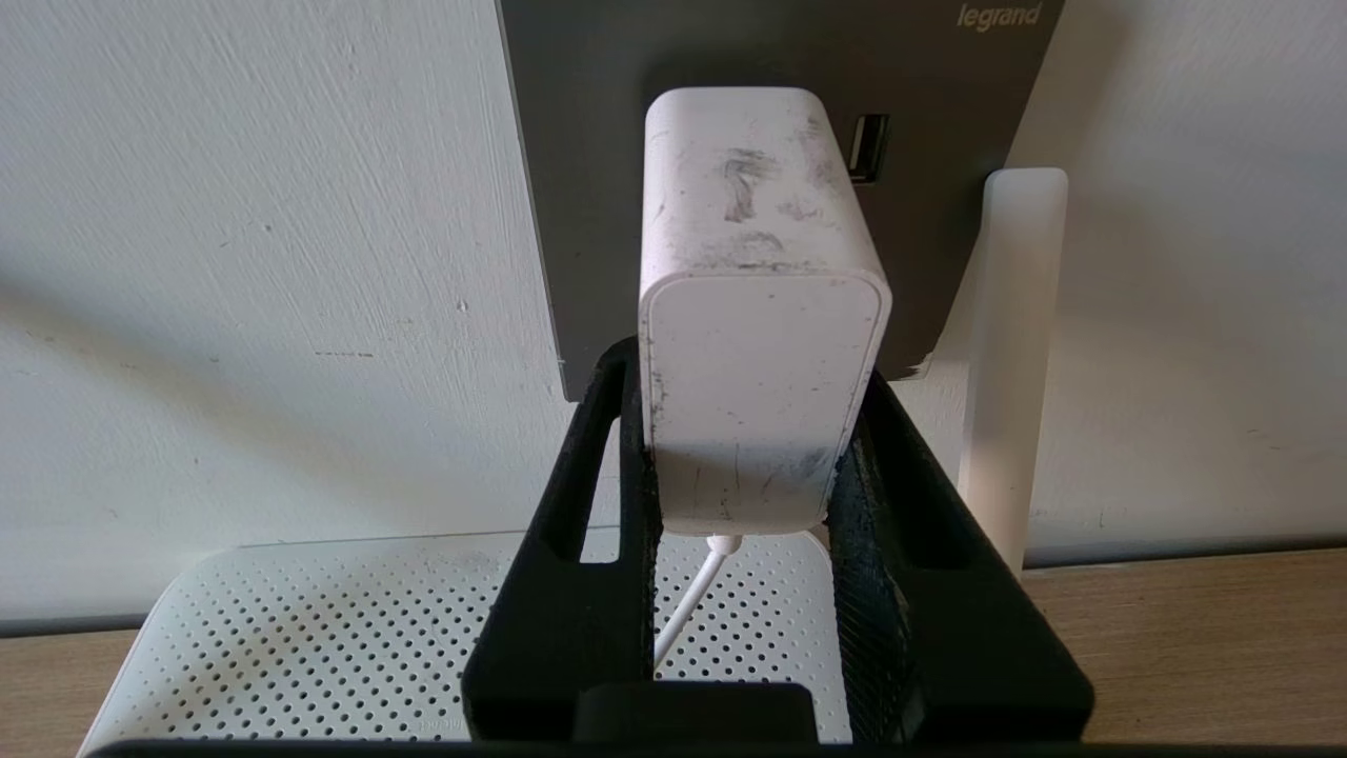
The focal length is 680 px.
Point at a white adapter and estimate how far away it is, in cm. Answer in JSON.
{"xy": [764, 287], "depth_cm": 8.2}
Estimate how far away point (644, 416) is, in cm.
9.9
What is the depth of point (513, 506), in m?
0.219
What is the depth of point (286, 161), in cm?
13.2
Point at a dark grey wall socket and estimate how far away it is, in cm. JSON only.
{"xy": [919, 66], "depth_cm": 11.5}
